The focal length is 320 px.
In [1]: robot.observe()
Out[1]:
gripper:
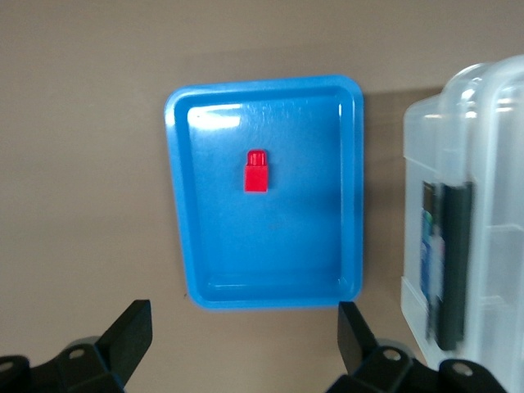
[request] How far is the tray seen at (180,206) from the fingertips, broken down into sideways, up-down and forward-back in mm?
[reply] 113 left, 27 up, 302 forward
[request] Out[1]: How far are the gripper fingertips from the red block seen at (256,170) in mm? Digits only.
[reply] 295
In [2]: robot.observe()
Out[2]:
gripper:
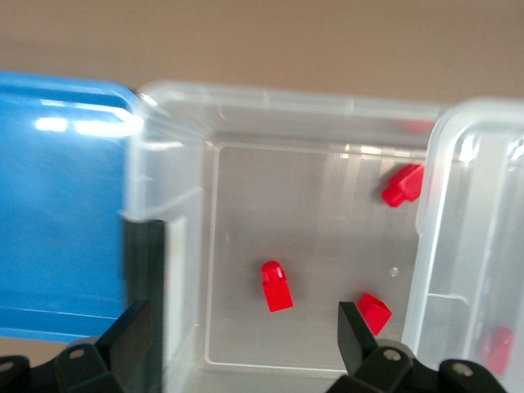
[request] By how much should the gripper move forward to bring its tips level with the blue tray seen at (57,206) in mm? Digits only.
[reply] 254
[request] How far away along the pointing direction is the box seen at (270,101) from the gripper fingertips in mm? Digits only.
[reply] 75
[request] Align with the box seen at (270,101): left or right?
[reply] right
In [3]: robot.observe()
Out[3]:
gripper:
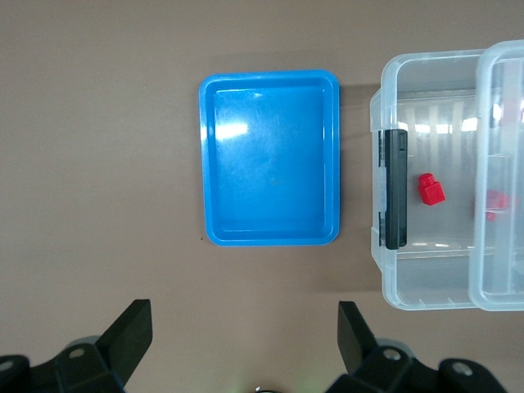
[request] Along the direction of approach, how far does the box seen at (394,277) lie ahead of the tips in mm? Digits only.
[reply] 320
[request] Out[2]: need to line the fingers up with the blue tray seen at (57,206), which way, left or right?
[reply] left
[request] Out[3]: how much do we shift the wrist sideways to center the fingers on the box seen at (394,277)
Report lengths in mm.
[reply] 211 right
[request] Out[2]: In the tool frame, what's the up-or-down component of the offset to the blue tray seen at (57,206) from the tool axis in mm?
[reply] 32 up
